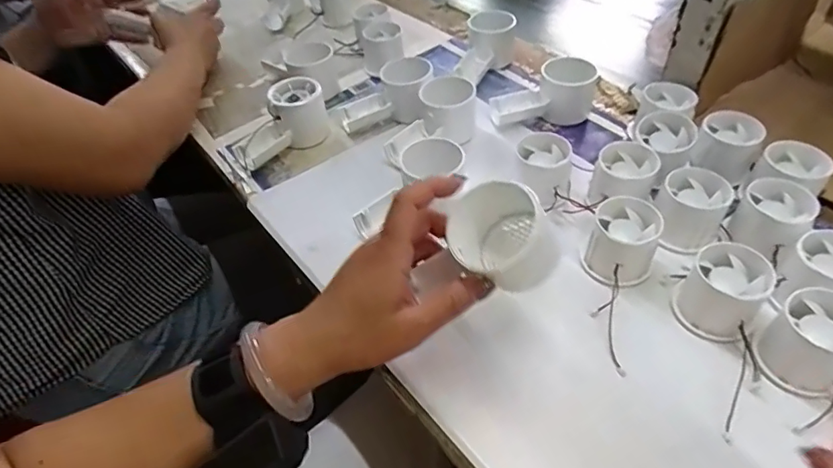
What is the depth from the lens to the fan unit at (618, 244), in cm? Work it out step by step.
Opposite edges: (634, 197), (610, 285)
Actual span across the view ~ 7.5 cm
Span in the image = sqrt((634 - 610)**2 + (285 - 197)**2) = 91 px
Focal length ~ 510 px
Depth = focal length * actual span / span in the image = 510 * 7.5 / 91 = 42.0 cm
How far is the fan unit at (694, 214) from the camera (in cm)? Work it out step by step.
Opposite edges: (690, 166), (690, 254)
Actual span across the view ~ 7.4 cm
Span in the image = 254 - 166 = 88 px
Depth = focal length * actual span / span in the image = 510 * 7.4 / 88 = 42.9 cm
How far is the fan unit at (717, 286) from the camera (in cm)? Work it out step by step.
Opposite edges: (751, 248), (694, 334)
Actual span across the view ~ 7.6 cm
Span in the image = sqrt((751 - 694)**2 + (334 - 248)**2) = 103 px
Depth = focal length * actual span / span in the image = 510 * 7.6 / 103 = 37.6 cm
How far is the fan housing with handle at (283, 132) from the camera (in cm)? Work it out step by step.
Opposite edges: (232, 149), (326, 110)
Actual span across the view ~ 11.0 cm
Span in the image = sqrt((326 - 232)**2 + (149 - 110)**2) = 102 px
Depth = focal length * actual span / span in the image = 510 * 11.0 / 102 = 55.0 cm
